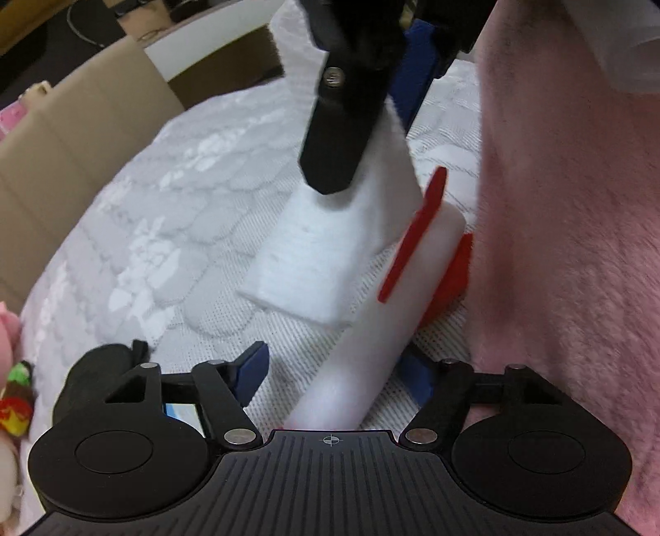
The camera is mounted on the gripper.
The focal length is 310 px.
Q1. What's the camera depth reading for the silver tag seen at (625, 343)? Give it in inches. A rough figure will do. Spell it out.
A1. Not in frame

